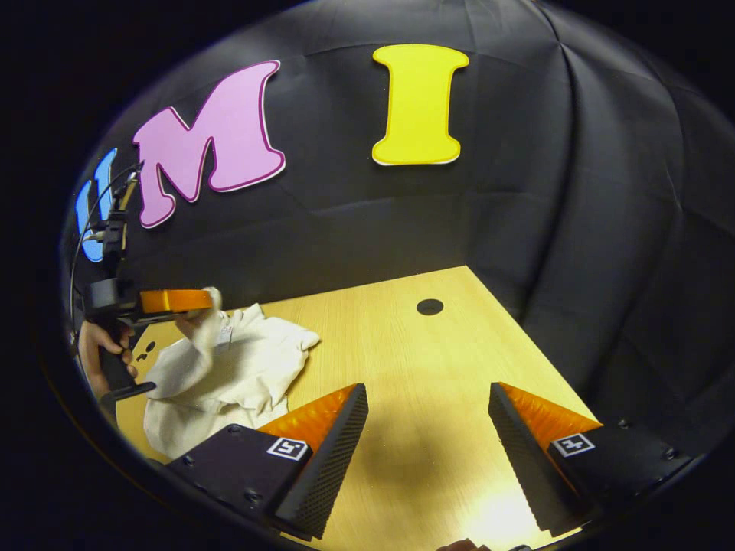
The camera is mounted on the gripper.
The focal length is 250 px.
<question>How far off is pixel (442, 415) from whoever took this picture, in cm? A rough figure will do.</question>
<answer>26 cm</answer>
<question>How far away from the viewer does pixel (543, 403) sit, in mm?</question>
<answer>86 mm</answer>
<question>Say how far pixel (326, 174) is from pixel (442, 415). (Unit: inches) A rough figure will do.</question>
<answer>19 in</answer>
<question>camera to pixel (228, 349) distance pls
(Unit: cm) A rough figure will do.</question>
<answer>45 cm</answer>
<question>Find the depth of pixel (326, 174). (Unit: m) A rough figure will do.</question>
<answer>0.41 m</answer>
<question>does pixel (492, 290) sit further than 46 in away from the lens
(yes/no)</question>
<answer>no</answer>
